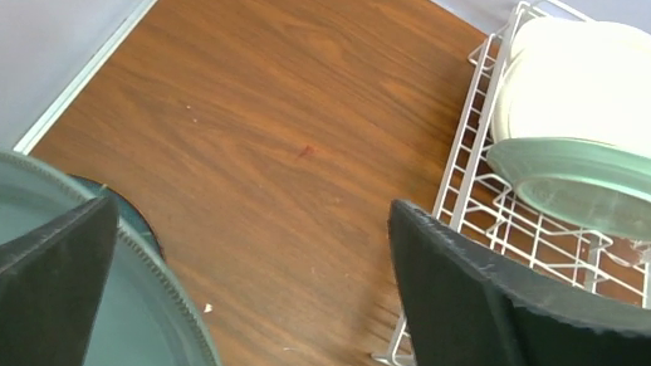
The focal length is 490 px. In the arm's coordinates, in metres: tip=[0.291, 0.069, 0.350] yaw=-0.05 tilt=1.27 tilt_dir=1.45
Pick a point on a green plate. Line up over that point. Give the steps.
Green plate: at (606, 189)
Spot straight below the gripper: (181, 298)
Error right in the picture ≈ 0.311 m
Error up in the picture ≈ 0.072 m
Picture right, in the arm's axes = (cos(yaw), sin(yaw)) = (cos(-0.05), sin(-0.05)) = (0.999, -0.050)
Picture up, in the arm's axes = (-sin(yaw), cos(yaw)) = (0.050, 0.999)
Move = error right × picture right + error up × picture up = 0.311 × (0.999, -0.050) + 0.072 × (0.050, 0.999) = (0.314, 0.056) m
Target = tip + move = (0.291, 0.069) + (0.314, 0.056) = (0.605, 0.125) m
Distance to move = √(0.314² + 0.056²) = 0.319 m
Already lined up (within 0.02 m)? 0.319 ≥ 0.02, so no
